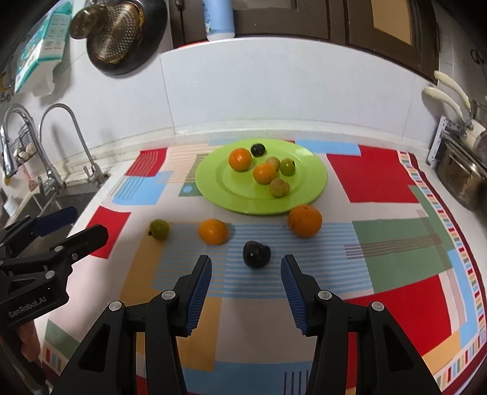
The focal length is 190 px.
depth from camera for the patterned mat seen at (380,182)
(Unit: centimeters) 29.4
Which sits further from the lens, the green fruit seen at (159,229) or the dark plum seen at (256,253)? green fruit
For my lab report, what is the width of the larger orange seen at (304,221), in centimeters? 4.1
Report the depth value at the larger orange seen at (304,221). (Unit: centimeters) 20.4
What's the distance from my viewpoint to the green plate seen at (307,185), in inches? 10.8
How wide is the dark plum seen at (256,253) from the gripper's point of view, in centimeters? 3.0
